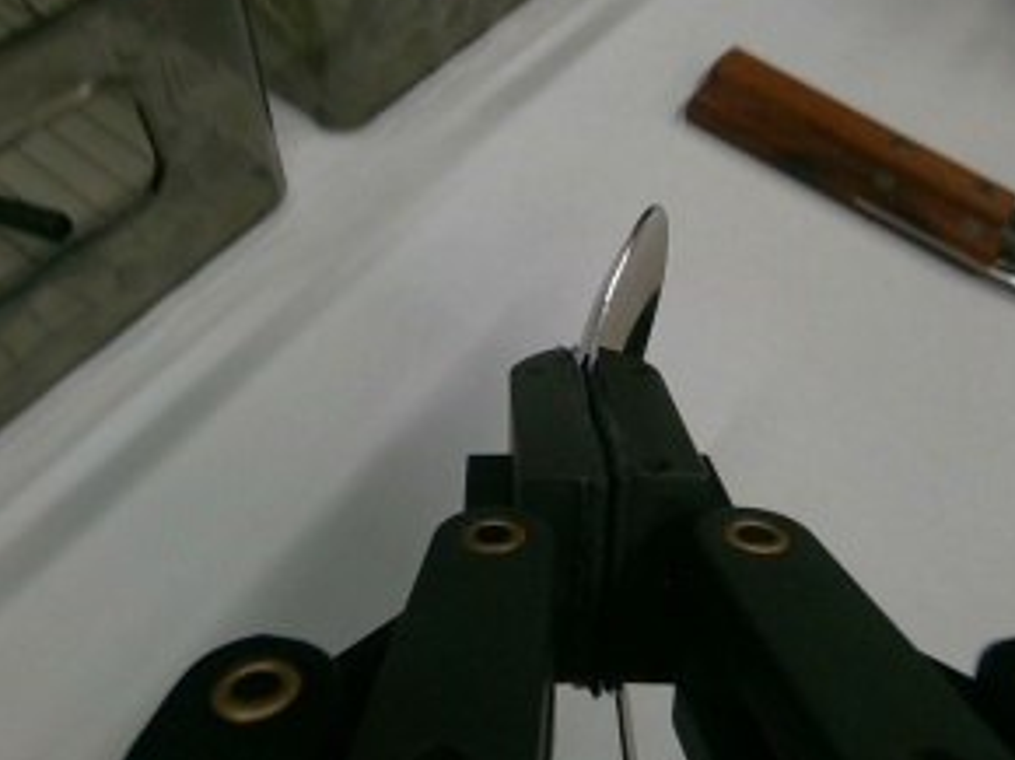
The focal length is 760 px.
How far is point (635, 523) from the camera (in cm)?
8.1
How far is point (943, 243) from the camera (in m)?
0.21
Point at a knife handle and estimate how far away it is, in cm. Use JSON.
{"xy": [761, 110], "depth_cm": 22.9}
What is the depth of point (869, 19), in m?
0.27
